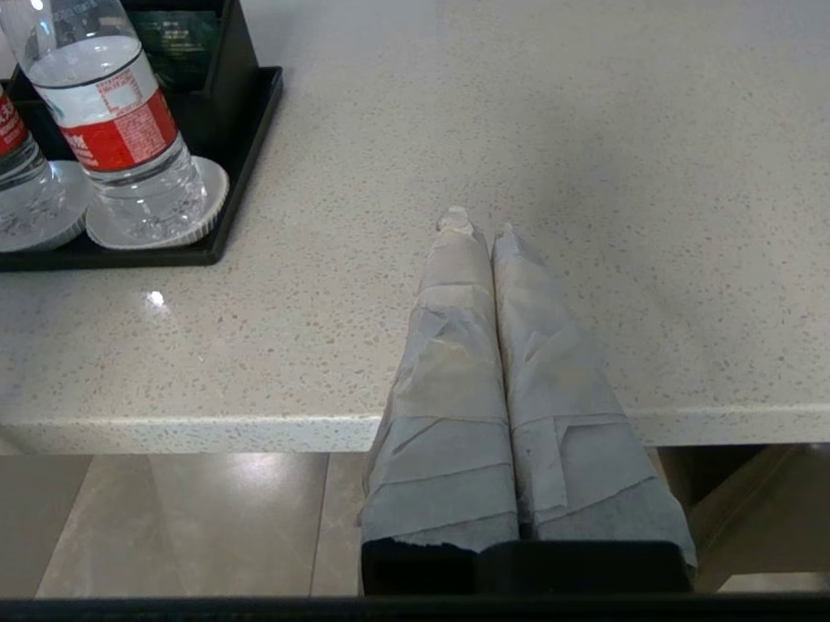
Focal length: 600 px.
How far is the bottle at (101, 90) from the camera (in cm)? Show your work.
Real size ≈ 6.2 cm
Opposite edges: (52, 115), (150, 66)
Size in pixels = √((150 − 52)² + (115 − 66)²) = 110 px
Depth = focal length × real size ÷ size in pixels = 600 × 6.2 ÷ 110 = 33.8 cm
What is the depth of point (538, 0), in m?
0.65
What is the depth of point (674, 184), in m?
0.44
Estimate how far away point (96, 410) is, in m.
0.34
